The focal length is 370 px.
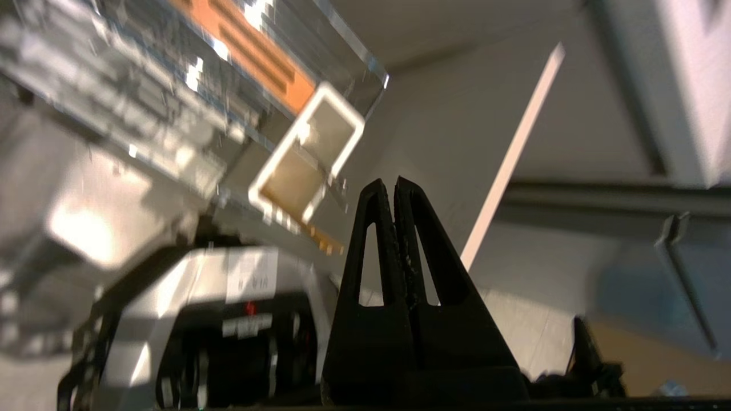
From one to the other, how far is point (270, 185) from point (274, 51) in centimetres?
14.5

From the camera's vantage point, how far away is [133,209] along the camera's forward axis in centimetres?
83.9

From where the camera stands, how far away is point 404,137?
441mm

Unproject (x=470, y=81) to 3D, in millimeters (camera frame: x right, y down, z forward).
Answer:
(125, -148, 427)

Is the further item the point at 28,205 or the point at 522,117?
the point at 28,205

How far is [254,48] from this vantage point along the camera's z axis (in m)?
0.387

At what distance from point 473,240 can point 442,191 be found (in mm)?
66

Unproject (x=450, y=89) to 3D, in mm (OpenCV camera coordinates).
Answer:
(106, -146, 447)

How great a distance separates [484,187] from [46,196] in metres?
0.864

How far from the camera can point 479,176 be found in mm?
322

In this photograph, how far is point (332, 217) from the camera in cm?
43.2

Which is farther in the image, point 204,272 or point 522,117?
point 204,272

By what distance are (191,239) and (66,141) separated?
31.2cm

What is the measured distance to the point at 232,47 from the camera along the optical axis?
376mm

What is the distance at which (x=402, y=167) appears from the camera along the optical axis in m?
0.407

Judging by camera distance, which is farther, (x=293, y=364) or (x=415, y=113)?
(x=293, y=364)

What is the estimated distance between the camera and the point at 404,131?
0.451m

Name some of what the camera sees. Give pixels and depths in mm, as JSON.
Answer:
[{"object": "cup", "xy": [308, 153], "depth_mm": 452}]
